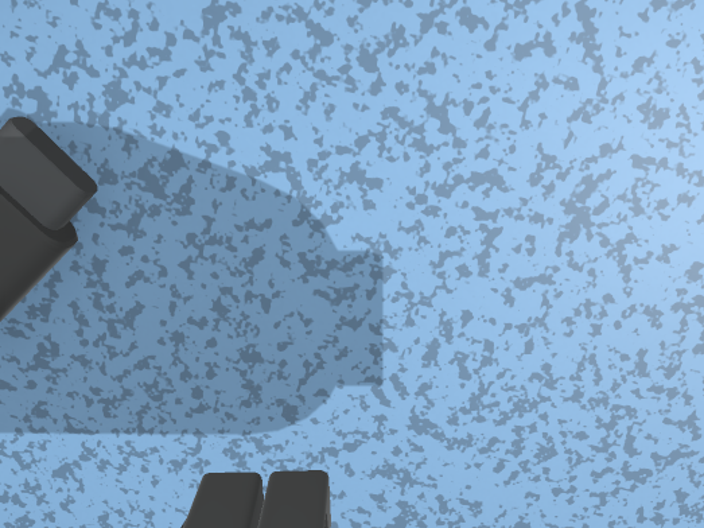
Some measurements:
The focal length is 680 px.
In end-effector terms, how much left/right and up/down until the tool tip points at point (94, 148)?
left 2.8 cm, up 4.3 cm
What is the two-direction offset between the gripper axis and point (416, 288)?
right 2.2 cm, up 2.1 cm
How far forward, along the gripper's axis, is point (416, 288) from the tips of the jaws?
2.8 cm
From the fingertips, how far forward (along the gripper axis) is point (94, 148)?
3.0 cm
